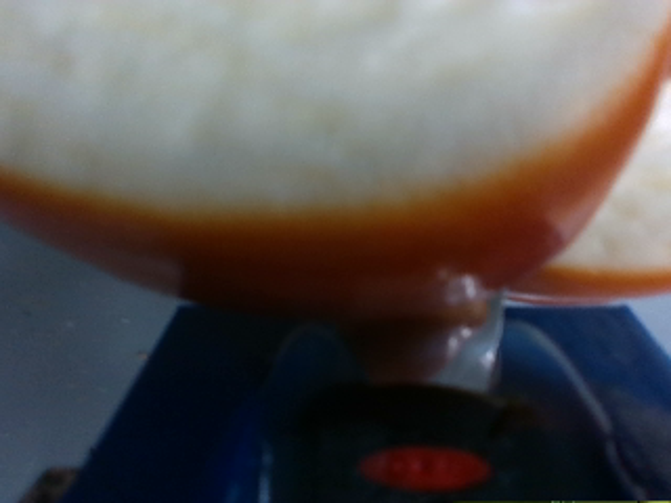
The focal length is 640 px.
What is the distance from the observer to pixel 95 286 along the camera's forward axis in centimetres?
12.7

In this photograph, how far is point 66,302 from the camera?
126mm

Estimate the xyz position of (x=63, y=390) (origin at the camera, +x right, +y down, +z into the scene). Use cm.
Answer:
(-5.4, 2.7, 12.4)

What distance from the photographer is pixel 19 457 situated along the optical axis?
0.122 meters

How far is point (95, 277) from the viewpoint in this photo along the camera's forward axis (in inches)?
5.01

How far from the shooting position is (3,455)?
0.400 feet

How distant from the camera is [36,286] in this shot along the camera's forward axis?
0.415ft

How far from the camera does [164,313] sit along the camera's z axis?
0.127m

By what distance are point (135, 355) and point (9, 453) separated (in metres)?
0.029

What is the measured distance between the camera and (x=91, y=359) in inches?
4.91

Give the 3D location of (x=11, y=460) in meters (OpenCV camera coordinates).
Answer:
(-0.063, 0.040, 0.122)

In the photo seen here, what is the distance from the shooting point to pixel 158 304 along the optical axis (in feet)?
0.416

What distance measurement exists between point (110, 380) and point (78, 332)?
1.1 centimetres

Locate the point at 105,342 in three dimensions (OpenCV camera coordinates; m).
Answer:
(-0.047, 0.018, 0.125)
